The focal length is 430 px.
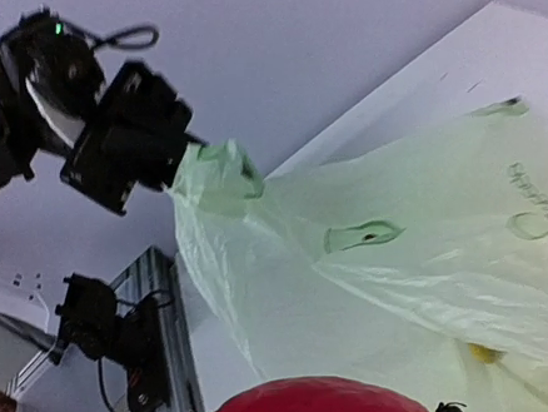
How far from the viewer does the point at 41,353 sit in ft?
2.73

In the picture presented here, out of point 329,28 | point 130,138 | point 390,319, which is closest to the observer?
point 130,138

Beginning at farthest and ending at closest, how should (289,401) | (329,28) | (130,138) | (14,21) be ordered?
(329,28)
(14,21)
(130,138)
(289,401)

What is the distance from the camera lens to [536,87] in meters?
0.45

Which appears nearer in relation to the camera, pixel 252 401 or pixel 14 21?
pixel 252 401

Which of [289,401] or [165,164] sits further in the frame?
[165,164]

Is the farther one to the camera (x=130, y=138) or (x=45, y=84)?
(x=130, y=138)

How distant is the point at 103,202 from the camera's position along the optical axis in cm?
29.2

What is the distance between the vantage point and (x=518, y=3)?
1.918 feet

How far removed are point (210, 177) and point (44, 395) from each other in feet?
2.47

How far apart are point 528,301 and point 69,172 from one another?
14.47 inches

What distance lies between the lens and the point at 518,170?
0.40m

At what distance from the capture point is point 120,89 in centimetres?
27.9

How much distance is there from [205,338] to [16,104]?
0.37m

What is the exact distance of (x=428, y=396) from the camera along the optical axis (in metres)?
0.32

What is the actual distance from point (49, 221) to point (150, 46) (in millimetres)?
330

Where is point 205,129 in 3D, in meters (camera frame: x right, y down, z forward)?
(-0.103, -0.115, 0.638)

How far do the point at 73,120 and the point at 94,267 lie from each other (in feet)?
1.74

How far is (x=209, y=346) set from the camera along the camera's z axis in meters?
0.53

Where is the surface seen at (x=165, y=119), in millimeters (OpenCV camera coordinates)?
(-72, -57, 275)

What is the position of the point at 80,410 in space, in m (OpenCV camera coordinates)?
(-0.330, 0.334, 0.616)

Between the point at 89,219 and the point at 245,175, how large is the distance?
0.51m

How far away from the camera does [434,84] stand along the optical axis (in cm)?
57.3
